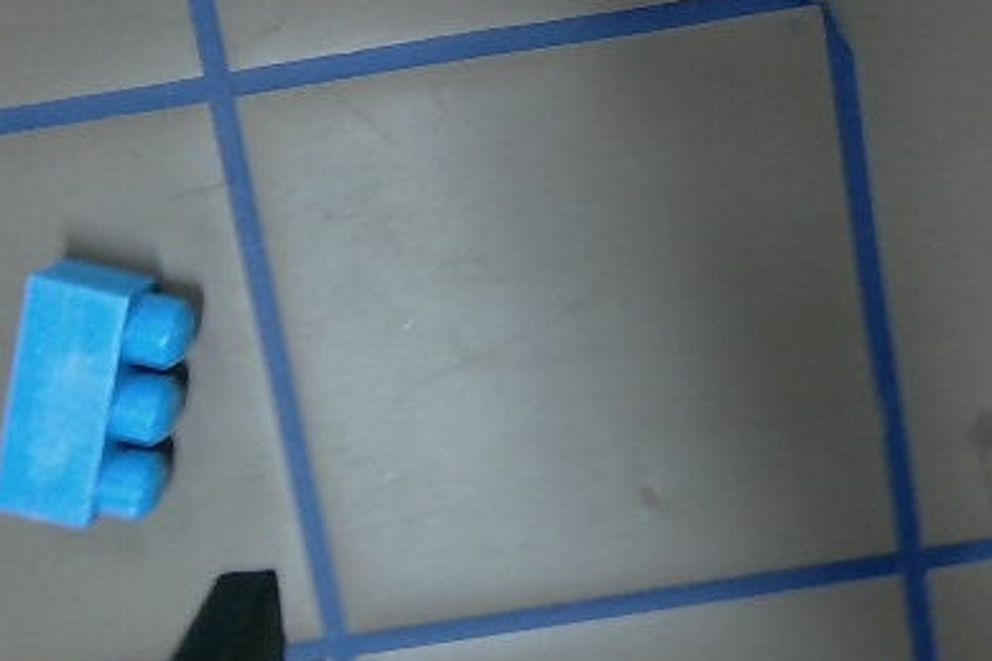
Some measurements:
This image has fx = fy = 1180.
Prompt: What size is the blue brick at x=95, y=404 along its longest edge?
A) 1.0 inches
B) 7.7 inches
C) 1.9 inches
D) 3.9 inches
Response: D) 3.9 inches

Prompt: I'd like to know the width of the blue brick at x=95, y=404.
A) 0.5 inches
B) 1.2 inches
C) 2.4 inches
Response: C) 2.4 inches

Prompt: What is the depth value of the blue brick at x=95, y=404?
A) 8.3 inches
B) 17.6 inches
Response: B) 17.6 inches

